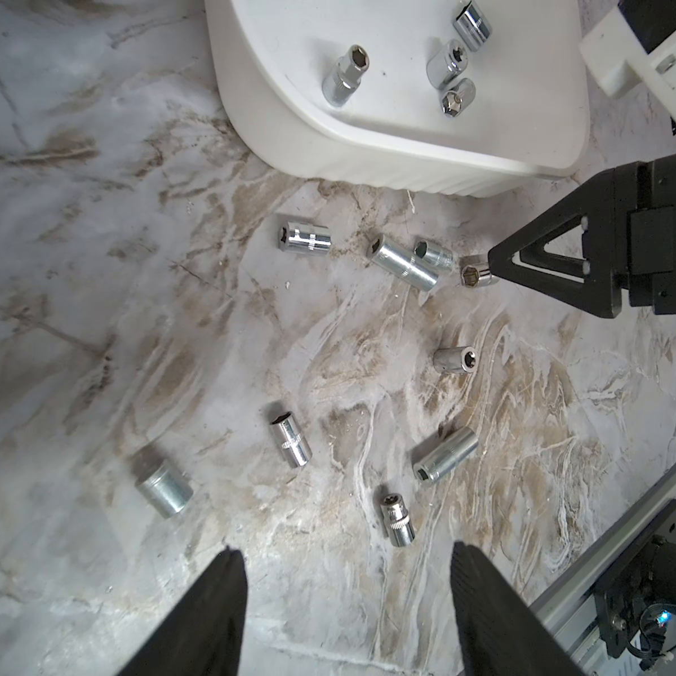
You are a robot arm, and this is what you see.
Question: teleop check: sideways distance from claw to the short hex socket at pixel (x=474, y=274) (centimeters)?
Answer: For the short hex socket at pixel (x=474, y=274): 8.9 centimeters right.

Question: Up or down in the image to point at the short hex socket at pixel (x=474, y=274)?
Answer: Up.

